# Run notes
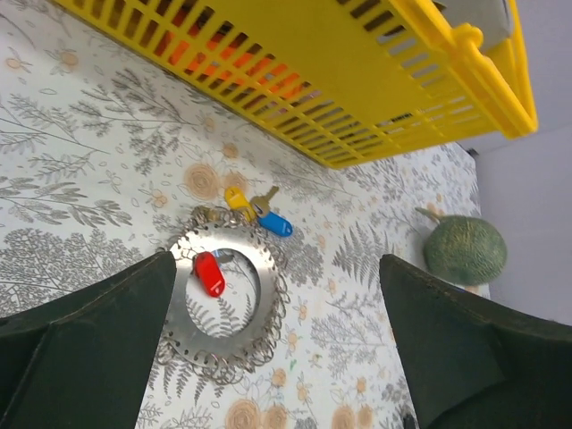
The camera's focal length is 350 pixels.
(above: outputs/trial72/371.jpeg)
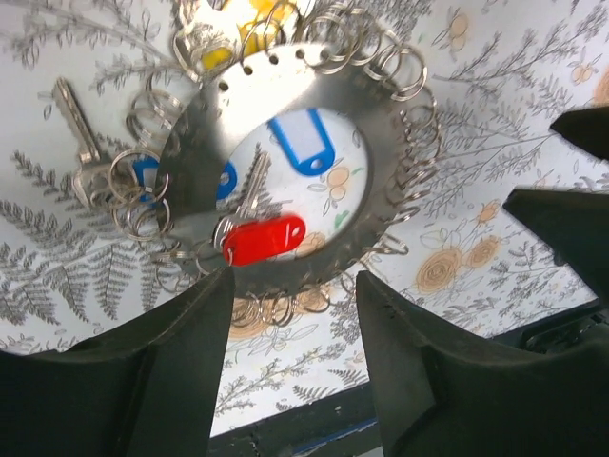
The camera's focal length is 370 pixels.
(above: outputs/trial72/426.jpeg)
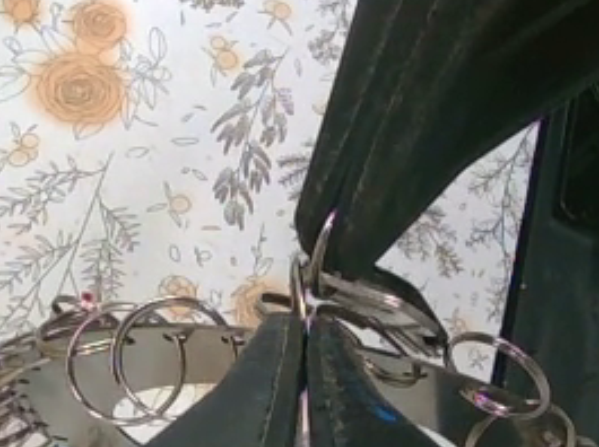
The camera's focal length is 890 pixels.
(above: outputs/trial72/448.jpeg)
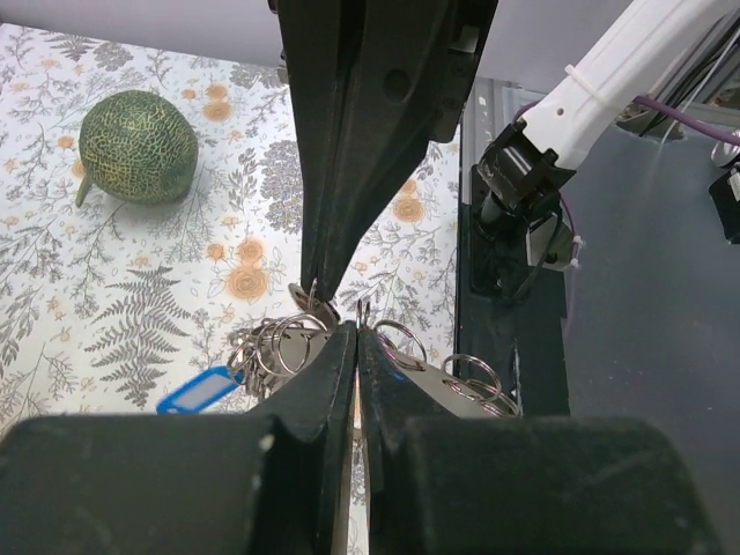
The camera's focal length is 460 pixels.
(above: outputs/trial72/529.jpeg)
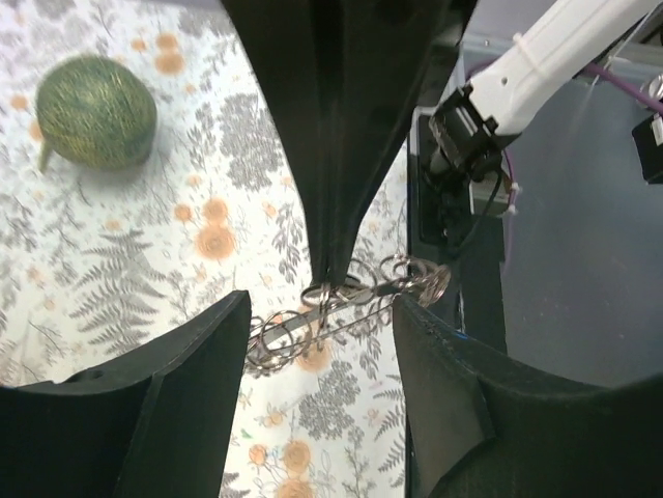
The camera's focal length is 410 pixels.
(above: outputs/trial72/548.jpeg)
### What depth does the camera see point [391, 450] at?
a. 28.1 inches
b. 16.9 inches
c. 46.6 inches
b

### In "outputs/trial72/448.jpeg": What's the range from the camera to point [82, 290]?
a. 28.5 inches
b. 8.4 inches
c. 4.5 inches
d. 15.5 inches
d

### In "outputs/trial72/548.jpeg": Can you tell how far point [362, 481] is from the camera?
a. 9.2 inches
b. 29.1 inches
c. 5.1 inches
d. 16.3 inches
d

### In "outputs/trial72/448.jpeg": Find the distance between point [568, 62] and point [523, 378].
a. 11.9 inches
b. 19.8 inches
a

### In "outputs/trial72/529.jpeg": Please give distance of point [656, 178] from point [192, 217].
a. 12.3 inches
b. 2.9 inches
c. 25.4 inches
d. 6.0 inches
c

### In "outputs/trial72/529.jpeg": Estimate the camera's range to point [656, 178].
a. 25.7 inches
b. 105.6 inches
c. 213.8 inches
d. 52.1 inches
a

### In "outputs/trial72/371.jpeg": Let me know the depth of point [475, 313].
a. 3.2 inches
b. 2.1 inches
a

